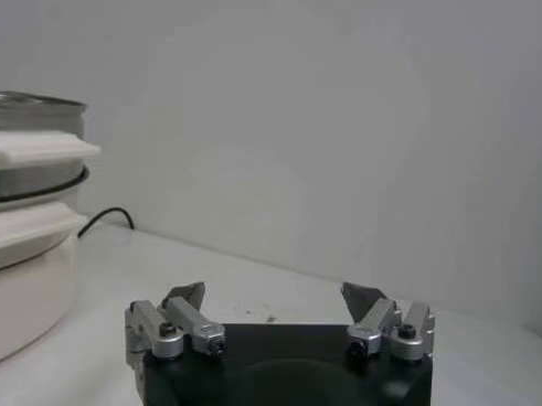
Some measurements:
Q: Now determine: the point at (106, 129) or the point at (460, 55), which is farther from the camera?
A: The point at (106, 129).
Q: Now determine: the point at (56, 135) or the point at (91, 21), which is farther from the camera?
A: The point at (91, 21).
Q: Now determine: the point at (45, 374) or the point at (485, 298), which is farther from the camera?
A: The point at (485, 298).
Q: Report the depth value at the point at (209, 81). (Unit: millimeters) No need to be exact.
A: 569 mm.
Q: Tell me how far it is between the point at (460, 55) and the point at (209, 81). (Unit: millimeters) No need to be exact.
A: 350 mm.
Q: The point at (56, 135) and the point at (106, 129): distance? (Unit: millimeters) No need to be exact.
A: 388 mm.
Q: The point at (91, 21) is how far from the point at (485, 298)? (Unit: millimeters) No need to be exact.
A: 758 mm.
